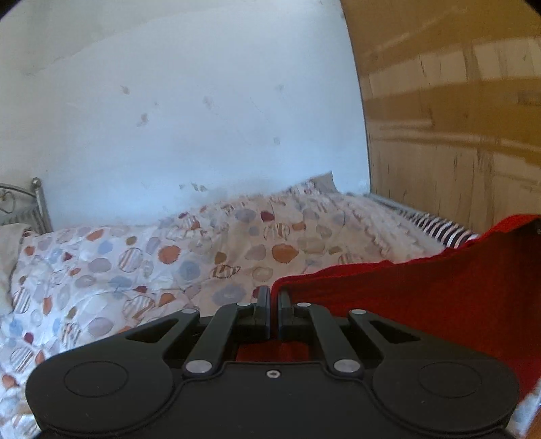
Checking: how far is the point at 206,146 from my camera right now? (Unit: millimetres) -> approx. 1375 mm
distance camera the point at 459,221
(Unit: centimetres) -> approx. 88.6 cm
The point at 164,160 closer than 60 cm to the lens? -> no
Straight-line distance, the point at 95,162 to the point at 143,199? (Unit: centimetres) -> approx. 42.1 cm
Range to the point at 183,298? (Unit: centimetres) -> approx. 52.2 cm
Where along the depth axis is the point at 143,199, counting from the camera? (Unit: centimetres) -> approx. 139.5 cm
